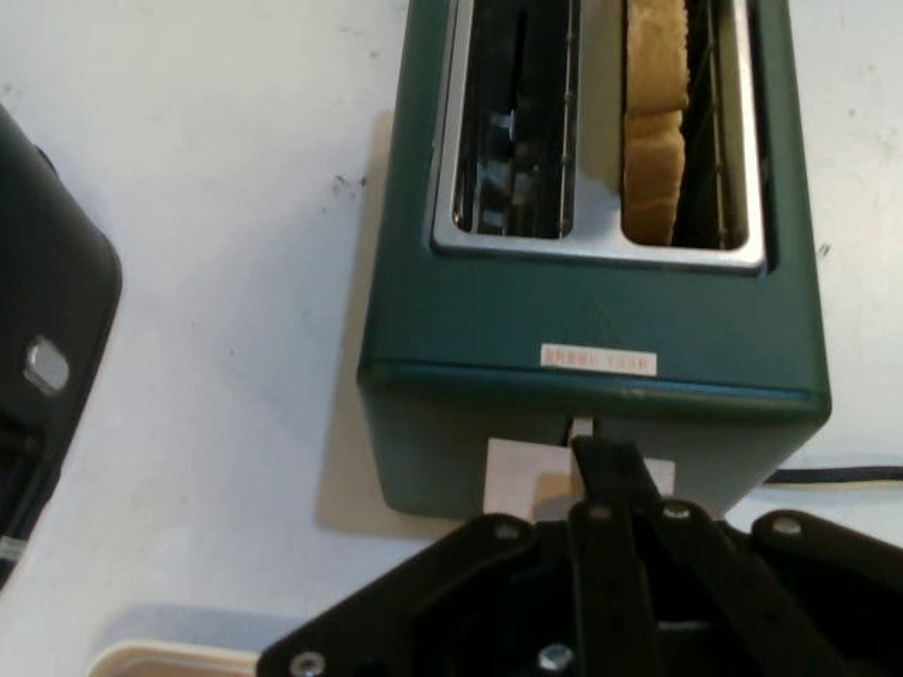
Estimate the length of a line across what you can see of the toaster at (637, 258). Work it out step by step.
Real size ≈ 12.1 cm
Edges: (377, 258), (814, 258)
Apparent size = 814 - 377 = 437 px
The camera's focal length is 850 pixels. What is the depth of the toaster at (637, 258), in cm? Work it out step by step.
Depth = focal length · real size / apparent size = 850 · 12.1 / 437 = 23.5 cm
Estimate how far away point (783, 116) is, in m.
0.254
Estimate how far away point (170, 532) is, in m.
0.359
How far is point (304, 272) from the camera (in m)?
0.409
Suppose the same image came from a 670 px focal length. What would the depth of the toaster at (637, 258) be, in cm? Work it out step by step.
Depth = focal length · real size / apparent size = 670 · 12.1 / 437 = 18.6 cm
